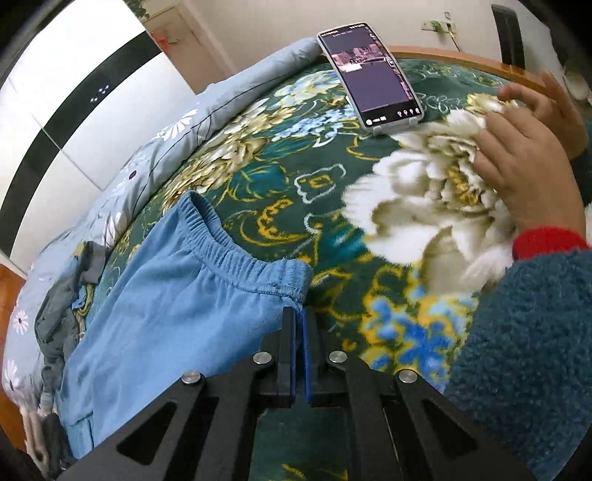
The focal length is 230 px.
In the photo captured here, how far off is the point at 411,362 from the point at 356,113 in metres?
0.244

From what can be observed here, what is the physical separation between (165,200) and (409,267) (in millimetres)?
426

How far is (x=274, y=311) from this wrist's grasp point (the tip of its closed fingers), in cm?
2.1

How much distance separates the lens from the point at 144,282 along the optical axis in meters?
0.230

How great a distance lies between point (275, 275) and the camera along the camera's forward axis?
0.507 feet

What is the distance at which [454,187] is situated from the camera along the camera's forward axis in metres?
0.149

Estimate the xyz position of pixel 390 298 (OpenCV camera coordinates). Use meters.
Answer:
(0.060, 0.028, 0.134)

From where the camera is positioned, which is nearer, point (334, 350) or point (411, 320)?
point (334, 350)

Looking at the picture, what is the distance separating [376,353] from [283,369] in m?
0.072

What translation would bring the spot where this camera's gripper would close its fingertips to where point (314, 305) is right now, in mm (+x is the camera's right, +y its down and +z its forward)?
(12, -2, 25)

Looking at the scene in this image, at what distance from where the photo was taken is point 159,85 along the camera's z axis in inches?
43.82

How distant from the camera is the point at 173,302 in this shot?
20.0cm

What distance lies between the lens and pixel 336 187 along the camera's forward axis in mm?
200

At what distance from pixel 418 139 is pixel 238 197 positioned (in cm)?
21.5

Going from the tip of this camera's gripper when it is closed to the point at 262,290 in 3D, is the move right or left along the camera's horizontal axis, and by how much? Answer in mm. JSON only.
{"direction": "left", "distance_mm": 24}

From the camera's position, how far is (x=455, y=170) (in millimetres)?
155

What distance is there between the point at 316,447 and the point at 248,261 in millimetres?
142

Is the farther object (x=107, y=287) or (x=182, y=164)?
(x=182, y=164)

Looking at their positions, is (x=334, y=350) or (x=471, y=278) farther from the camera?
(x=471, y=278)

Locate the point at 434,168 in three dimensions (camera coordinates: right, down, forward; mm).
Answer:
(123, -77, 165)

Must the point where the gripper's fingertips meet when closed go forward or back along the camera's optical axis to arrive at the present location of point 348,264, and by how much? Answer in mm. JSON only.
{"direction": "forward", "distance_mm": 29}

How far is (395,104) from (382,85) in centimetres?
2.9

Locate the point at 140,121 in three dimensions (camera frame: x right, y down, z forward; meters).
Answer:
(-1.150, -0.993, 1.178)

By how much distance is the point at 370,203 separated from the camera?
0.174 meters

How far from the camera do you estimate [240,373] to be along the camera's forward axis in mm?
70

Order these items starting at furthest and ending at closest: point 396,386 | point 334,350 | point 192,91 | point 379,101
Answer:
point 192,91
point 379,101
point 334,350
point 396,386

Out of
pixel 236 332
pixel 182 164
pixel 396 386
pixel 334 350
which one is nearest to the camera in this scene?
pixel 396 386
